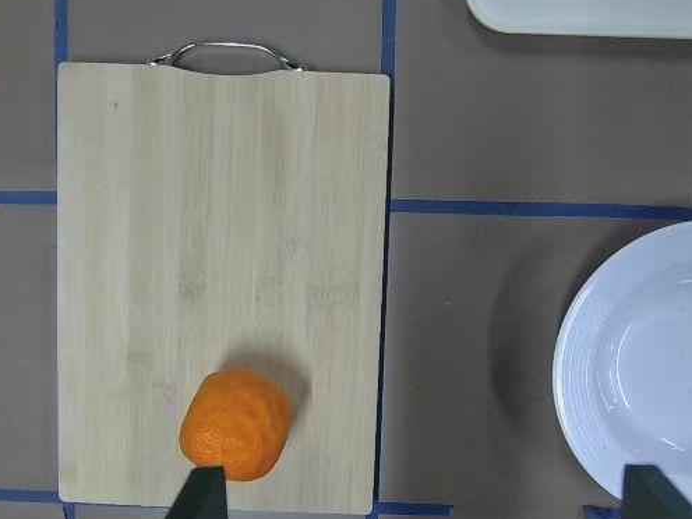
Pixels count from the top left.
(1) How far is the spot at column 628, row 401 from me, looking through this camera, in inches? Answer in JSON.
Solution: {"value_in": 19.2}
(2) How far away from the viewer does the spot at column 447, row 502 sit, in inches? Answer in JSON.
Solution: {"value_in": 20.1}
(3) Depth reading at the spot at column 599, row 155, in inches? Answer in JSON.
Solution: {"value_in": 18.7}
